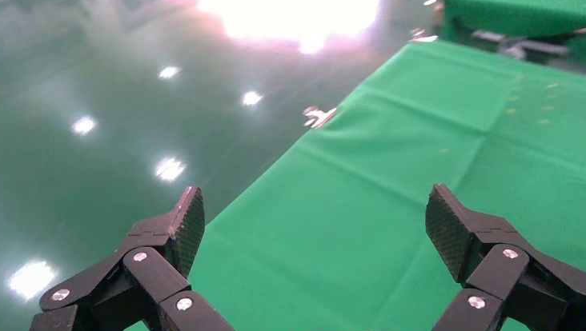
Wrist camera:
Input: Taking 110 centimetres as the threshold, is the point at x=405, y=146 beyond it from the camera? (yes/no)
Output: no
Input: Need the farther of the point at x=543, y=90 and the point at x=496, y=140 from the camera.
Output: point at x=543, y=90
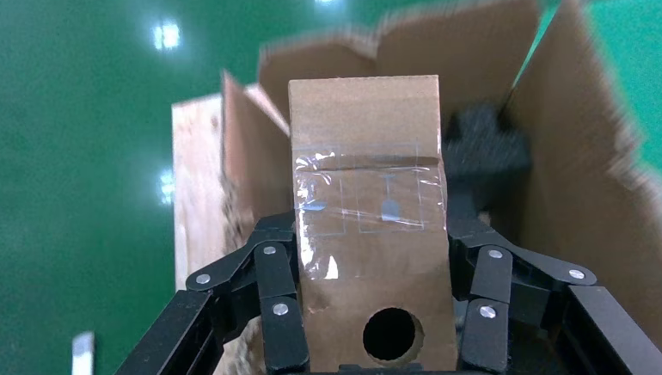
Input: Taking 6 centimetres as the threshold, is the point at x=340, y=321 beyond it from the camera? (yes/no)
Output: yes
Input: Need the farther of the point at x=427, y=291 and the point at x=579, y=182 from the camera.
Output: point at x=579, y=182
